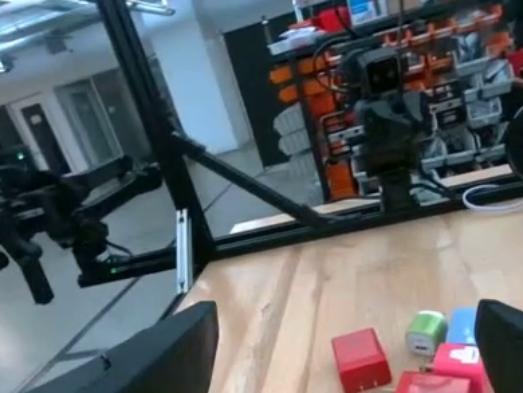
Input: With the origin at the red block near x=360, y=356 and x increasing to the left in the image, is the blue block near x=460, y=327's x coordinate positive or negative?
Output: Negative.
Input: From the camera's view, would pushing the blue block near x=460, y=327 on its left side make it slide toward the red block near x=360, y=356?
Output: No.
